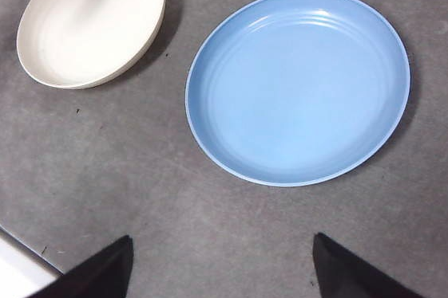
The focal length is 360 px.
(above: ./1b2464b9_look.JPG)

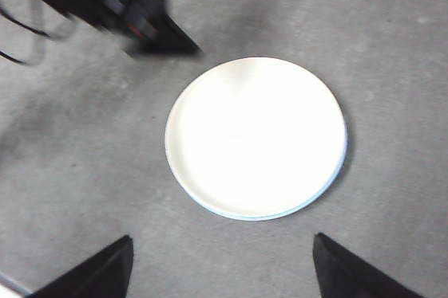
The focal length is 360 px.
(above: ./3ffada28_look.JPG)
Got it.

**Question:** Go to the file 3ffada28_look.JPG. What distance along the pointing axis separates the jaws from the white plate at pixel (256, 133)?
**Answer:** That'd be 32.0 cm.

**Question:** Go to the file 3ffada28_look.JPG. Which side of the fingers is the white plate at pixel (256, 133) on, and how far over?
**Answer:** 4.2 cm to the right or so.

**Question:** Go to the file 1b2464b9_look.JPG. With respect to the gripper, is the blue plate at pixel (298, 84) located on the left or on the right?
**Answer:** The blue plate at pixel (298, 84)? right.

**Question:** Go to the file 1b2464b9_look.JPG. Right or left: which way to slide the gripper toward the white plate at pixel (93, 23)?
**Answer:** The answer is left.

